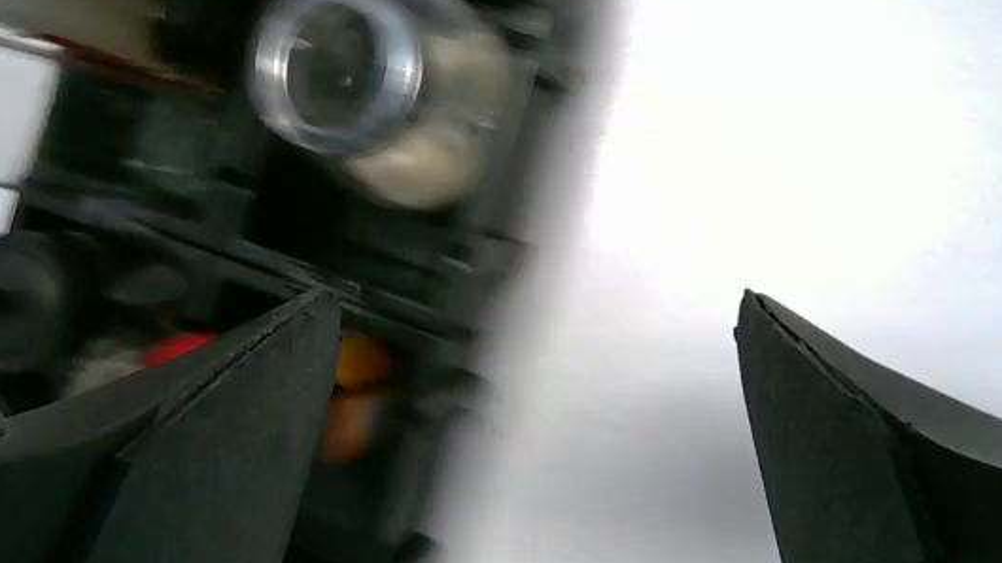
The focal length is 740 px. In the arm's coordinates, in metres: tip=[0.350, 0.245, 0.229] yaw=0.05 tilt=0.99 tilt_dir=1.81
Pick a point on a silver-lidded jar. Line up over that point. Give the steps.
Silver-lidded jar: pixel (382, 76)
Where the gripper would land: (680, 294)
Gap right in the image ≈ -0.098 m
Gap up in the image ≈ 0.083 m
Image right, in the arm's axes = (cos(yaw), sin(yaw)) = (cos(0.05), sin(0.05)) = (0.999, 0.050)
Image up, in the arm's axes = (-sin(yaw), cos(yaw)) = (-0.050, 0.999)
Move = gap right * image right + gap up * image up = -0.098 * (0.999, 0.050) + 0.083 * (-0.050, 0.999) = (-0.102, 0.078) m
New position = tip + move = (0.350, 0.245) + (-0.102, 0.078) = (0.248, 0.323) m
Length of the move = sqrt((-0.102)^2 + 0.078^2) = 0.128 m
Lined up to begin with (within 0.02 m)? 0.128 >= 0.02, so no
